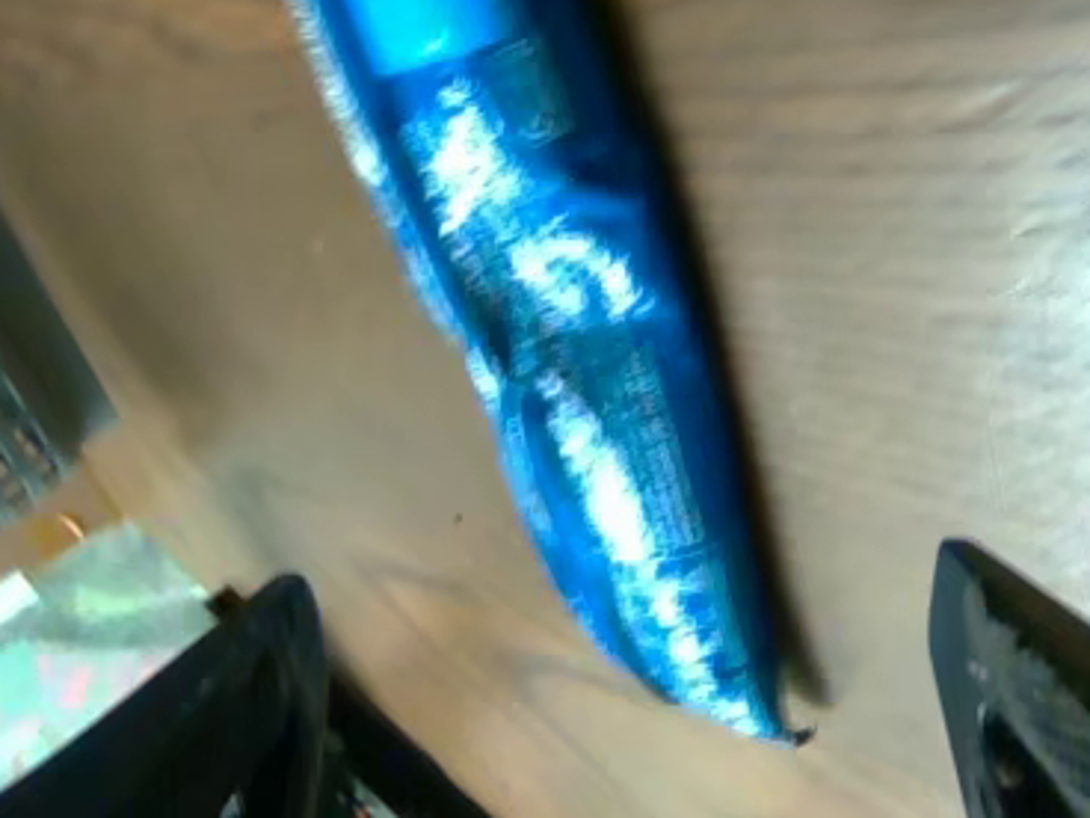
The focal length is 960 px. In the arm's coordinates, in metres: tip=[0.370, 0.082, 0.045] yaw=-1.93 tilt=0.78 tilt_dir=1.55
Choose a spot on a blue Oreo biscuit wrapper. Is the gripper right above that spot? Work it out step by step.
Blue Oreo biscuit wrapper: at (505, 167)
Spot straight below the gripper: (897, 348)
Gap right in the picture ≈ -0.051 m
Gap up in the picture ≈ 0.017 m
Picture right, in the arm's axes = (cos(yaw), sin(yaw)) = (cos(-1.93), sin(-1.93)) = (-0.352, -0.936)
Picture up, in the arm's axes = (-sin(yaw), cos(yaw)) = (0.936, -0.352)
Move = gap right × picture right + gap up × picture up = -0.051 × (-0.352, -0.936) + 0.017 × (0.936, -0.352) = (0.034, 0.042) m
Target = tip + move = (0.370, 0.082) + (0.034, 0.042) = (0.404, 0.124) m
Length of the move = √(0.034² + 0.042²) = 0.054 m
Lined up (within 0.02 m)? 0.054 ≥ 0.02, so no
